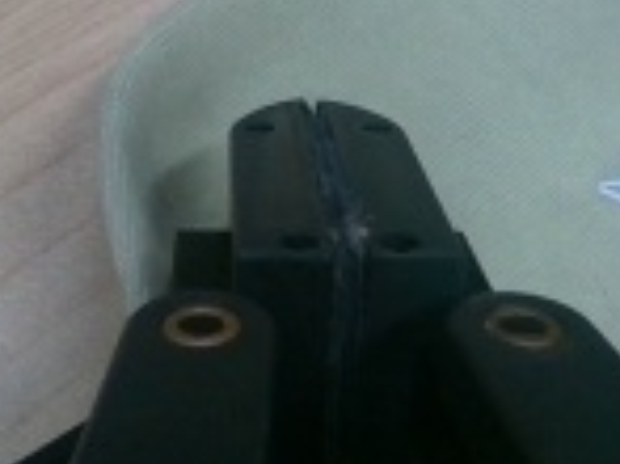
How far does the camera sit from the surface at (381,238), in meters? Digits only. 0.08
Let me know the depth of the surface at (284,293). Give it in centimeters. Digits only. 8
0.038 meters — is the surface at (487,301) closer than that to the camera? no
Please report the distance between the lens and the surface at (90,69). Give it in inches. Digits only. 5
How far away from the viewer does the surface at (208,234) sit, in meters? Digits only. 0.09
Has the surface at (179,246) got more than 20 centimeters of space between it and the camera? no
